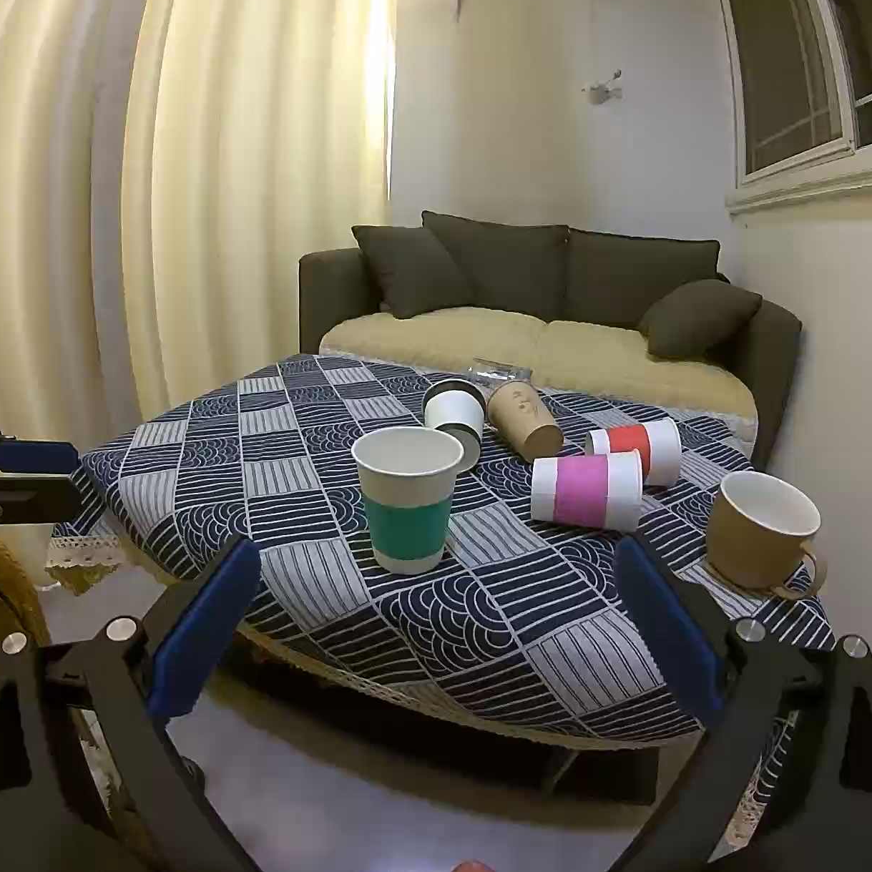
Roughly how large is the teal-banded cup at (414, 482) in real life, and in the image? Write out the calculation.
Actual size ≈ 10.7 cm
Edge pixels: (402, 427), (433, 567)
Size in the image = √((433 - 402)² + (567 - 427)²) = 143 px
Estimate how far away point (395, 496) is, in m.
0.277
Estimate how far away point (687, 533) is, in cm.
35.4
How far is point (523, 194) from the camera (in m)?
1.504
